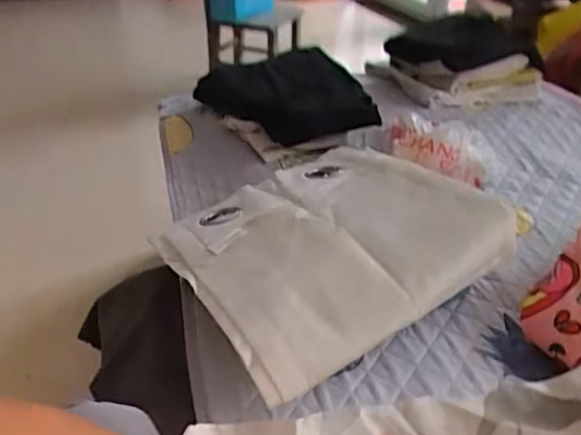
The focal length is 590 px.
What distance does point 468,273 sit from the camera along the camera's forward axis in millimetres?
617

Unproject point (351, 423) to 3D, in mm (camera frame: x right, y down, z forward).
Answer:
(55, 187, 539)

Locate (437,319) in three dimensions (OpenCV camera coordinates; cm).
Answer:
(16.9, 11.7, 68.4)

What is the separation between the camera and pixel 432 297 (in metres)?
0.60

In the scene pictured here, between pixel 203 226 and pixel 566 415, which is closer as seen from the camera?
pixel 566 415

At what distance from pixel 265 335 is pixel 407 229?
9.21 inches

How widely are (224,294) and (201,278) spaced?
2.11 inches

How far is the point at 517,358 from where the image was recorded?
63.1 centimetres

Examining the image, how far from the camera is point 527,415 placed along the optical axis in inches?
21.42

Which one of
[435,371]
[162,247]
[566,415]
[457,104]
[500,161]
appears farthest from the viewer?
[457,104]

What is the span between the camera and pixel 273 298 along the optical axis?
56.6 cm

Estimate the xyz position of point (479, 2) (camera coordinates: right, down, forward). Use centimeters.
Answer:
(67.5, -76.8, 211.9)

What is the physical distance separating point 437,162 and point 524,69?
55.4 centimetres

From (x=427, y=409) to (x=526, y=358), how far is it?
141 millimetres

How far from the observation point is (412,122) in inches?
36.72

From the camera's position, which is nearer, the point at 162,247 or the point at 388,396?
the point at 388,396

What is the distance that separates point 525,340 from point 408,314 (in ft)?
0.52

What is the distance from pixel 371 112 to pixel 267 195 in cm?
29.4

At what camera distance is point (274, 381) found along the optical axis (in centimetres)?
52.7

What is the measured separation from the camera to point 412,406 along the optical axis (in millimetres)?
564

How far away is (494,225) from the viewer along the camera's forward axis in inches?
24.54

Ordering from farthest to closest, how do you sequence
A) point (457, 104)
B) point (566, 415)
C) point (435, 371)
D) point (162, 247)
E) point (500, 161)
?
point (457, 104) > point (500, 161) > point (162, 247) > point (435, 371) > point (566, 415)

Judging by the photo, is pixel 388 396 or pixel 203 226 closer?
pixel 388 396
